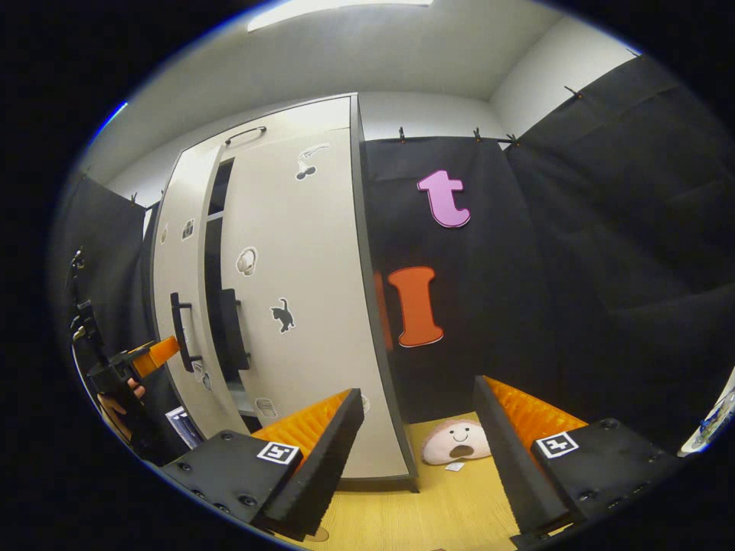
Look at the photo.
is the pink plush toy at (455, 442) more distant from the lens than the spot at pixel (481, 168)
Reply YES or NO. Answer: NO
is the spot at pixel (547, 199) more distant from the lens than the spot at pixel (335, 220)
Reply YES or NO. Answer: YES
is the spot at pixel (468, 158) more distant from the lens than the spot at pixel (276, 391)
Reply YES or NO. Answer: YES
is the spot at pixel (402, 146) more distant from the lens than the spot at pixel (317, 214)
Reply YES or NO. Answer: YES
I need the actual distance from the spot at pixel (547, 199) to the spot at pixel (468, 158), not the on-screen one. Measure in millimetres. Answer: 426
